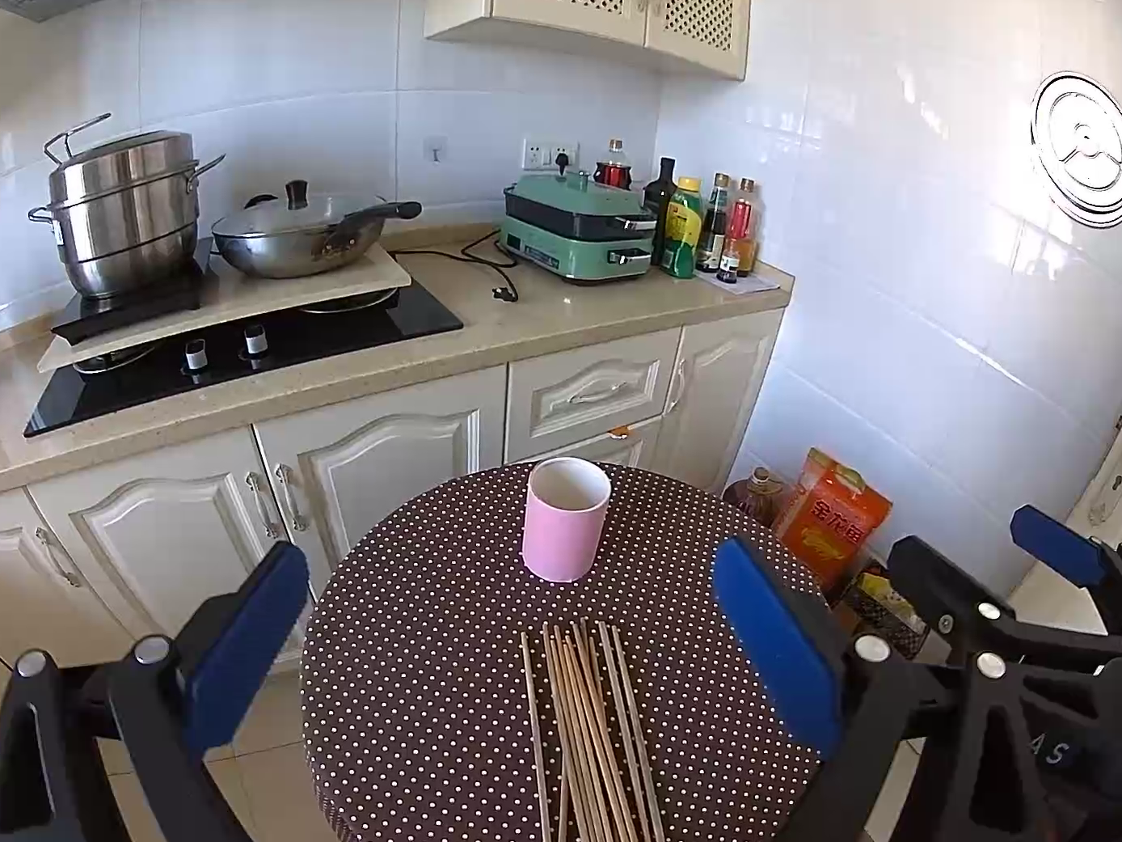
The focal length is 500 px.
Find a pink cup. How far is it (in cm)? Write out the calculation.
Position in the image: (570, 490)
Edge pixels: (561, 581), (571, 458)
Span in the image = √((571 − 561)² + (581 − 458)²) = 123 px
Real span ≈ 12.9 cm
Depth = focal length × real span / span in the image = 500 × 12.9 / 123 = 52.4 cm
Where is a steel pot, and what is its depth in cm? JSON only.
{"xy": [273, 239], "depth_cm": 66.3}
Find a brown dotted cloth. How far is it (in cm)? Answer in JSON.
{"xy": [417, 731], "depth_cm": 34.9}
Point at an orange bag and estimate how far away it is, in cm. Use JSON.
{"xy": [830, 512], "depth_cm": 104.8}
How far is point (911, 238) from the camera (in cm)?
76.4
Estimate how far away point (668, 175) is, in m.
1.06
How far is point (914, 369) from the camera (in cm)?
83.3
